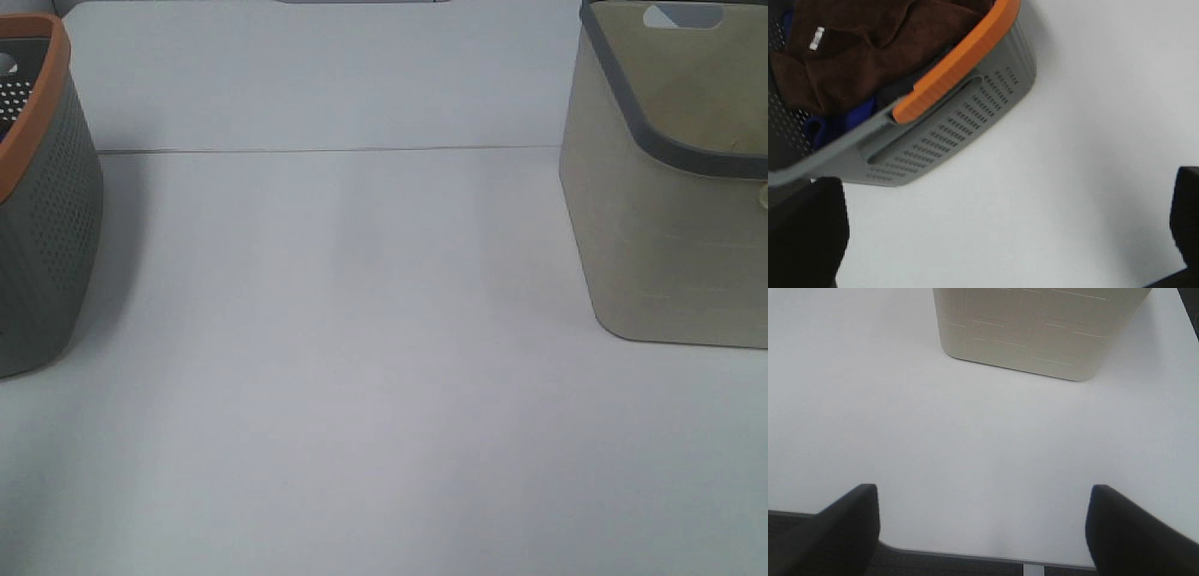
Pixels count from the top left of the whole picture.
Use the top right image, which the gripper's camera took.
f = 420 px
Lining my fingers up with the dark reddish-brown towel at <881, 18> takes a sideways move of 13.8 centimeters left.
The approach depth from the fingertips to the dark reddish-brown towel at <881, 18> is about 37.8 centimeters.
